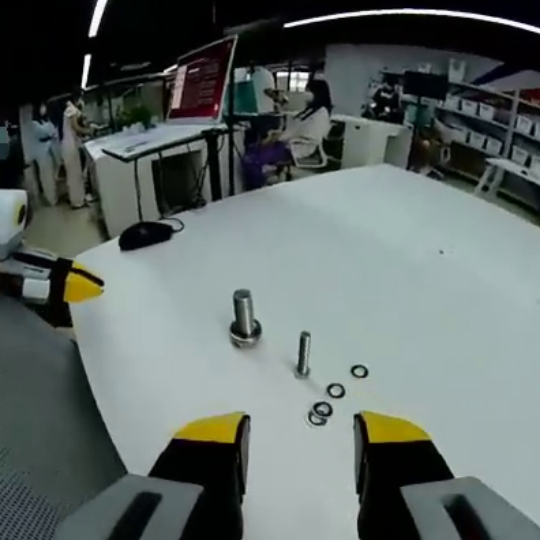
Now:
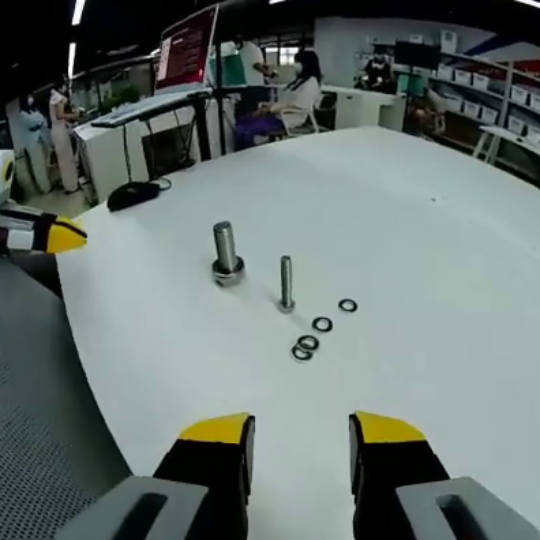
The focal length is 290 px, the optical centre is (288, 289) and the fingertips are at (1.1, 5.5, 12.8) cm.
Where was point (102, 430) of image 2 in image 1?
[121, 470]
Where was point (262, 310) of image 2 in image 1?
[279, 375]
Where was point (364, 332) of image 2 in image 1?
[374, 395]
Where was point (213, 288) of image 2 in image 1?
[230, 349]
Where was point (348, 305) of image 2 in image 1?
[360, 371]
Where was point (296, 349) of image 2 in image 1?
[311, 415]
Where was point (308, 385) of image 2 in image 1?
[322, 447]
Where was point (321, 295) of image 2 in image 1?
[334, 359]
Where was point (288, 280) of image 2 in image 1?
[306, 353]
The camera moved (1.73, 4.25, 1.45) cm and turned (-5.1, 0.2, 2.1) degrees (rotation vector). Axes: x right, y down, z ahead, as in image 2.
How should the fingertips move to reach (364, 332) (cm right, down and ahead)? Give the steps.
Match in image 1: (374, 395)
Lens distortion: too large to triangulate
Estimated depth ≈ 26.1 cm
Right of the camera ≈ 7.1 cm
Down from the camera ≈ 4.0 cm
Offset = (right, down, depth) - fingertips = (7.1, 4.0, 26.1) - (1.1, 5.5, 12.8) = (6.0, -1.5, 13.3) cm
Would closing now pinch that exact spot? no
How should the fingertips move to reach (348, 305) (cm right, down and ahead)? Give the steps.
Match in image 1: (360, 371)
Lens distortion: too large to triangulate
Estimated depth ≈ 28.6 cm
Right of the camera = (x - centre x) × depth / focal length = (348 - 288) × 28.6 / 290 = 5.9 cm
Down from the camera = (y - centre y) × depth / focal length = (305 - 289) × 28.6 / 290 = 1.6 cm
Offset = (right, down, depth) - fingertips = (5.9, 1.6, 28.6) - (1.1, 5.5, 12.8) = (4.8, -3.9, 15.8) cm
Would closing now pinch that exact spot? no
